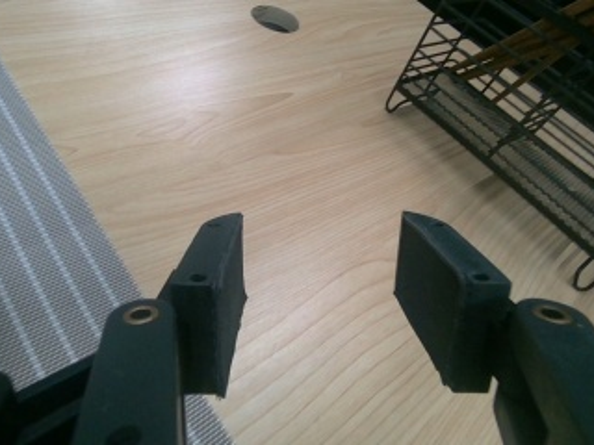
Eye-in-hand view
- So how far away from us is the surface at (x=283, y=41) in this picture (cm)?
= 37.6
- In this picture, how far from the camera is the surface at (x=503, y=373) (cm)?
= 7.4
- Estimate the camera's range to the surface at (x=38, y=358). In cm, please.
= 16.4
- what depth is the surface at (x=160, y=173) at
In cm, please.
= 24.1
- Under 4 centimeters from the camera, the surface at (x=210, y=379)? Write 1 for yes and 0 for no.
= 0
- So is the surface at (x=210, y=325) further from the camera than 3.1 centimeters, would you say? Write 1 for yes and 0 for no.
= 1
